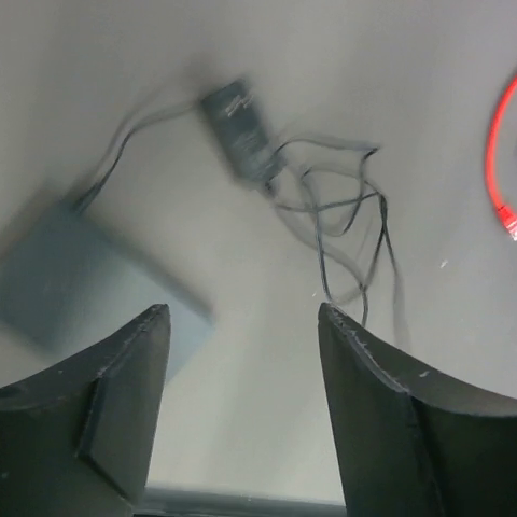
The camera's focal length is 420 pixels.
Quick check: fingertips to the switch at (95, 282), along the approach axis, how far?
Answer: ~10.6 cm
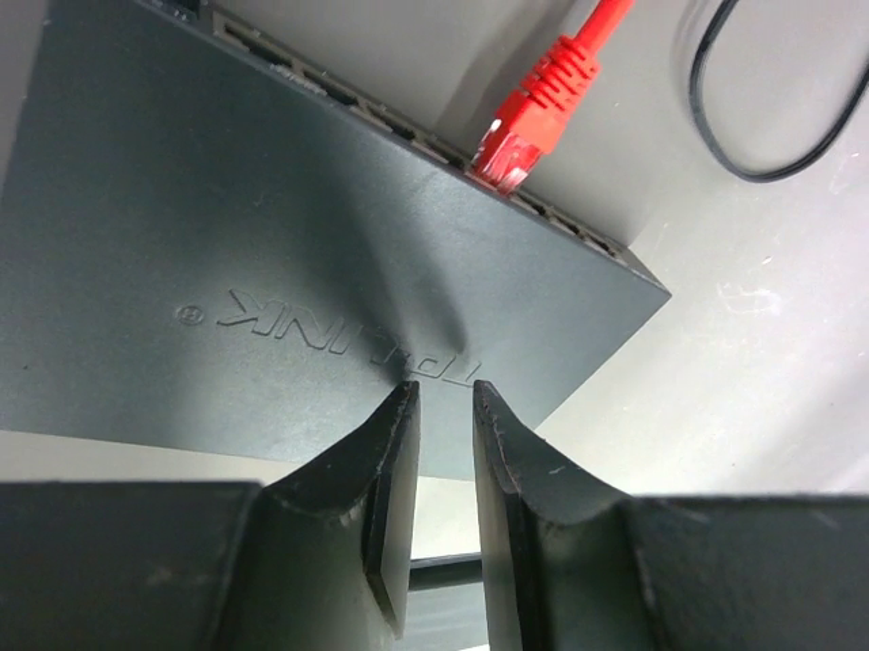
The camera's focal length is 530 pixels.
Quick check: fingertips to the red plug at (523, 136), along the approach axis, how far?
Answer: ~2.9 cm
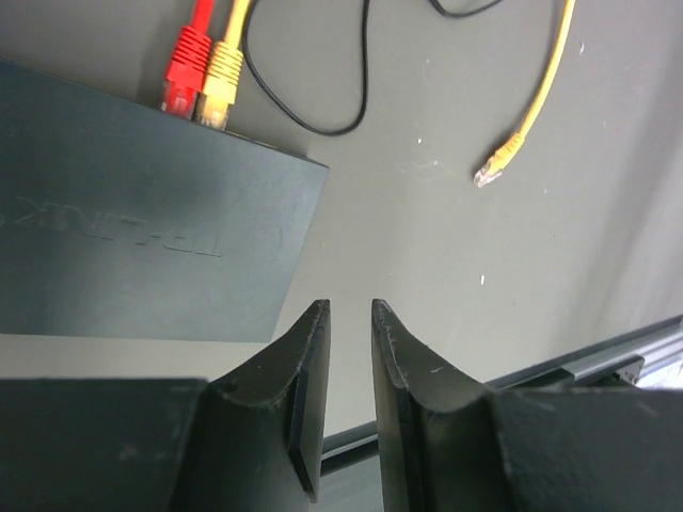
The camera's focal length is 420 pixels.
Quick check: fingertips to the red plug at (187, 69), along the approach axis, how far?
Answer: ~8.1 cm
